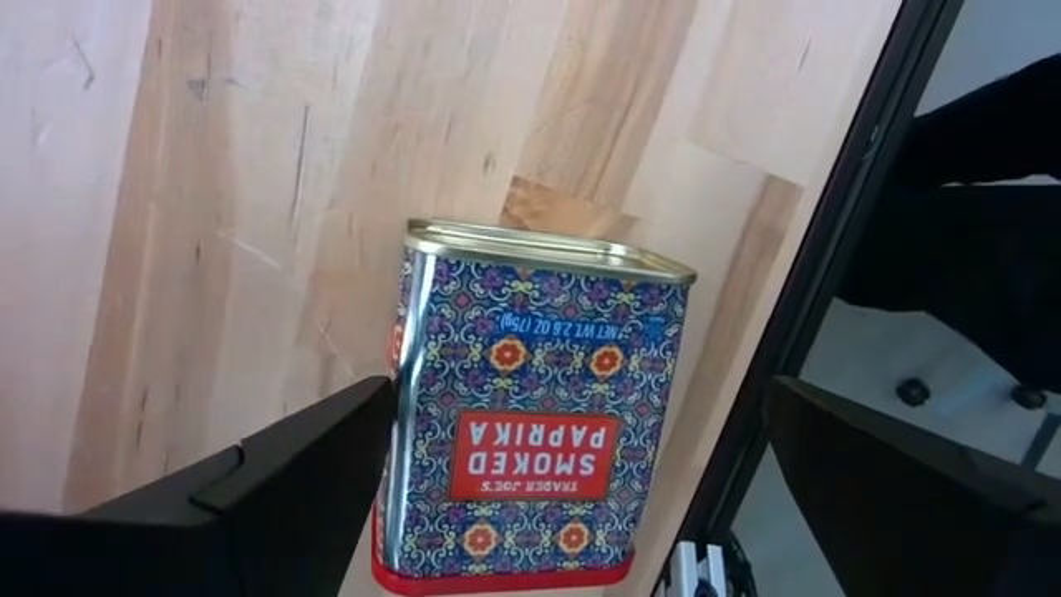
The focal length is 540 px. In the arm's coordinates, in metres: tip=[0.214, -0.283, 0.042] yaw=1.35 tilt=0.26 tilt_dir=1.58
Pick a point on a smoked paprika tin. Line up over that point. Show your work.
Smoked paprika tin: pixel (531, 422)
Going straight down, the gripper lands at: (574, 383)
Error right in the image ≈ -0.009 m
Error up in the image ≈ -0.008 m
Image right, in the arm's axes = (cos(yaw), sin(yaw)) = (cos(1.35), sin(1.35)) = (0.219, 0.976)
Image up, in the arm's axes = (-sin(yaw), cos(yaw)) = (-0.976, 0.219)
Move = error right × image right + error up × image up = -0.009 × (0.219, 0.976) + (-0.008) × (-0.976, 0.219) = (0.006, -0.011) m
Goal = tip + move = (0.214, -0.283) + (0.006, -0.011) = (0.220, -0.294) m
Distance to move = √(0.006² + (-0.011)²) = 0.013 m
Lined up to begin with (within 0.02 m)? 0.013 < 0.02, so yes
